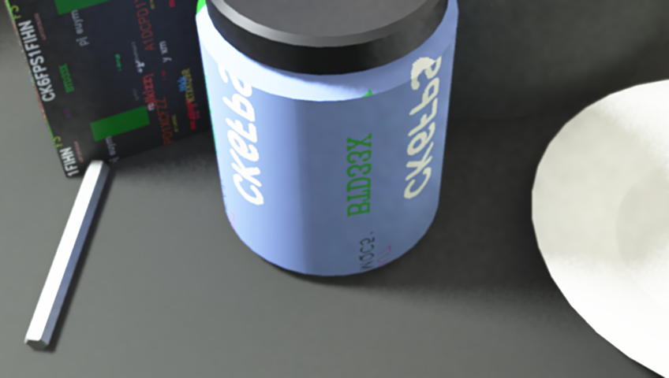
<question>Distance between the point at (x=405, y=227) and the point at (x=14, y=180) please
Report lengths in inches.</question>
<answer>About 6.2 inches.</answer>
<question>Give me the depth of the point at (x=624, y=112). Report lengths in inches.</question>
<answer>About 15.9 inches.</answer>
<question>So how far away from us is the point at (x=14, y=180) in this picture (inches)?</question>
<answer>About 15.9 inches.</answer>
<question>Tell me how far into the scene the point at (x=332, y=34) sits, measured from the camera. Report lengths in inches.</question>
<answer>About 11.3 inches.</answer>
<question>Work out how far the point at (x=335, y=176) is from the camera's viewpoint. Report lengths in inches.</question>
<answer>About 12.8 inches.</answer>
<question>What is the depth value of the point at (x=405, y=227) (inches)?</question>
<answer>About 14.2 inches.</answer>
<question>Need to know the nearer one: the point at (x=32, y=100) or the point at (x=123, y=27).</question>
<answer>The point at (x=123, y=27).</answer>
<question>How far are the point at (x=332, y=34) and the point at (x=624, y=112) from each other (inches)?</question>
<answer>About 6.5 inches.</answer>
